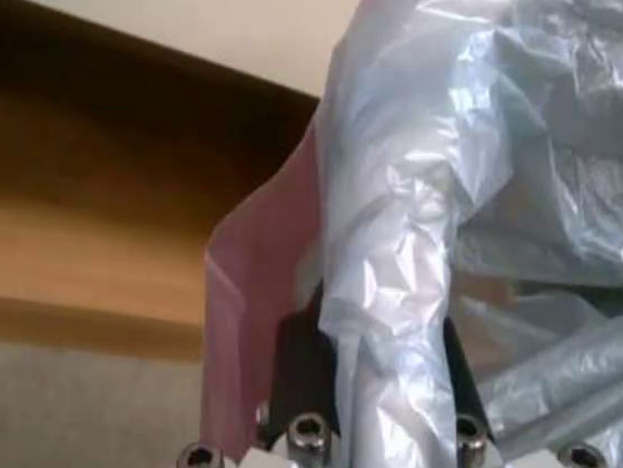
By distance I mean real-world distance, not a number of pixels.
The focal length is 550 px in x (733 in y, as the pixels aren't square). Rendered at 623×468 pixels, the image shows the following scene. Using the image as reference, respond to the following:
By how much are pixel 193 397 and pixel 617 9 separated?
0.469m

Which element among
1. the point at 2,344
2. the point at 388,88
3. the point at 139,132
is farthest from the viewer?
the point at 139,132

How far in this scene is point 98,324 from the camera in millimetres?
491

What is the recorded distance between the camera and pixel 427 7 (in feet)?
0.427

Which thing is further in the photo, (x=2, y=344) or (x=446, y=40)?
(x=2, y=344)

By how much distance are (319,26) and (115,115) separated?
0.343m

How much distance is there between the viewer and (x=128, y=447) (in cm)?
48.2

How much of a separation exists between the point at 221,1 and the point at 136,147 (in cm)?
30.3

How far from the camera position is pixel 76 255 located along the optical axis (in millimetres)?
494

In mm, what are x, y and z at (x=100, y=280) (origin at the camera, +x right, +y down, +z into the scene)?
(-193, 32, 493)

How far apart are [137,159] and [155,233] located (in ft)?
0.263

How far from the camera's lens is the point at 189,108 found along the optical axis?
2.204 feet

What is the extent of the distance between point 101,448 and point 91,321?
0.086 metres

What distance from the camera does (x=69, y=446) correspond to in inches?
18.13

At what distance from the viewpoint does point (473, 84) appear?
12.8cm

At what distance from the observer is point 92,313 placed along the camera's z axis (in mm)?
478

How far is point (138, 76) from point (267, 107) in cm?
16.7

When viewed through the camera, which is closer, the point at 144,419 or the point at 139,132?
the point at 144,419

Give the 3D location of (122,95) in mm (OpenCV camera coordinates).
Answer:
(-219, -119, 635)

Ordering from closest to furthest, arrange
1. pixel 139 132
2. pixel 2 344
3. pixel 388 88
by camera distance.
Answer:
1. pixel 388 88
2. pixel 2 344
3. pixel 139 132

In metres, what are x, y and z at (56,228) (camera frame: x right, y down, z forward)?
(-0.237, -0.003, 0.500)

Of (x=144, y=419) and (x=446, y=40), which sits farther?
(x=144, y=419)

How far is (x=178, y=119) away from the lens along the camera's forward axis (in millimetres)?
653
